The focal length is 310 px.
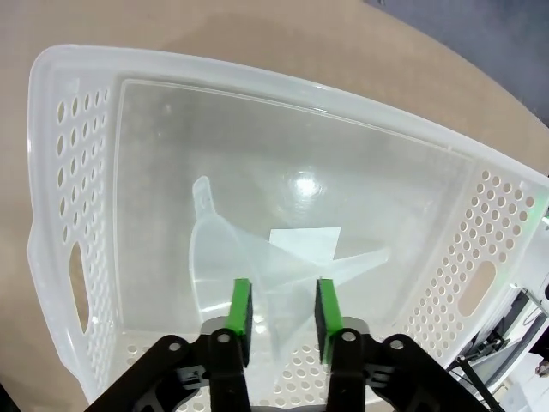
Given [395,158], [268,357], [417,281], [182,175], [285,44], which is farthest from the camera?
[417,281]

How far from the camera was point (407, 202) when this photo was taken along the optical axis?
0.222 meters

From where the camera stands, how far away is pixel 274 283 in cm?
22.4

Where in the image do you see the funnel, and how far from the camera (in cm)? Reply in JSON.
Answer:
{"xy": [227, 252], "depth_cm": 20.2}

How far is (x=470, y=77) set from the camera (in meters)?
0.185

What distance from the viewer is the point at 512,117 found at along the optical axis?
0.212m

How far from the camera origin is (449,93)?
0.187m

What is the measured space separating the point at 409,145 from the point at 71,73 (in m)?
0.199

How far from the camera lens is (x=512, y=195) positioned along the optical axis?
18.8cm

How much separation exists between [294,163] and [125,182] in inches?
3.95

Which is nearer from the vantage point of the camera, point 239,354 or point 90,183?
point 239,354

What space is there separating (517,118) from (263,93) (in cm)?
23.5

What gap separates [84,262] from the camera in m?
0.132

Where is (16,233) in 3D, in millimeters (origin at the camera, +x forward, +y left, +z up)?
(154, 174, -15)

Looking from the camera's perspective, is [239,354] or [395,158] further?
[395,158]

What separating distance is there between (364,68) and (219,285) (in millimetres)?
173

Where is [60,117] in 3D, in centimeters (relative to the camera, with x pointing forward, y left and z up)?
(8.4, 7.4, 3.2)

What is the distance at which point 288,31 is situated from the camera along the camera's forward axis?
5.77 inches
